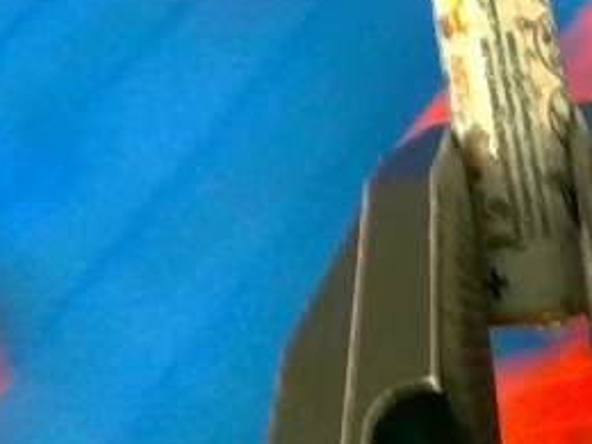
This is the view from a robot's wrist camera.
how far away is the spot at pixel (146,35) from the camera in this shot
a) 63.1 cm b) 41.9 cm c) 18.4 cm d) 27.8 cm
c) 18.4 cm
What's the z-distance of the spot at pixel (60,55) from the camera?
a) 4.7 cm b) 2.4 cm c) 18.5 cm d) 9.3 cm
c) 18.5 cm
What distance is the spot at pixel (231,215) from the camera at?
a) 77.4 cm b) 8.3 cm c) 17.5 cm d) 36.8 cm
c) 17.5 cm
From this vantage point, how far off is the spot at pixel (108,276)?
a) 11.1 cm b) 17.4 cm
b) 17.4 cm
